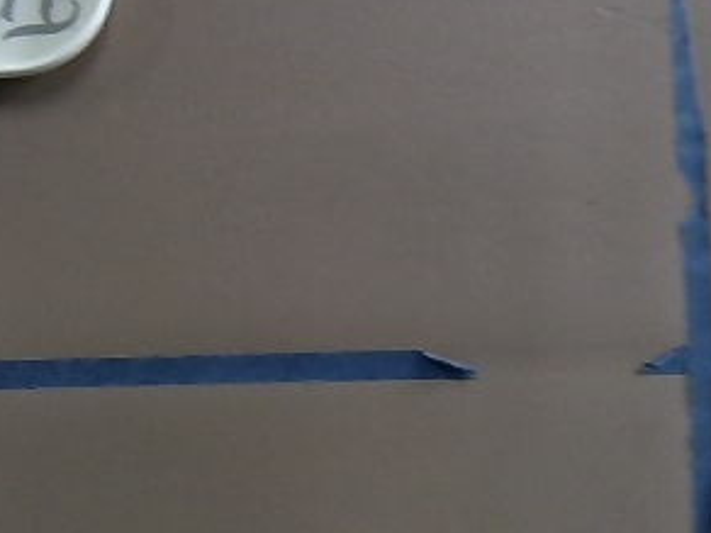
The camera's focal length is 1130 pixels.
The image puts the spot at pixel x=327, y=349 at a depth of 37.8cm.
The image puts the spot at pixel x=315, y=334 at a depth of 37.8cm.
The image puts the spot at pixel x=308, y=105 at a depth of 38.8cm.
The image puts the spot at pixel x=259, y=71 at a depth of 38.9cm.
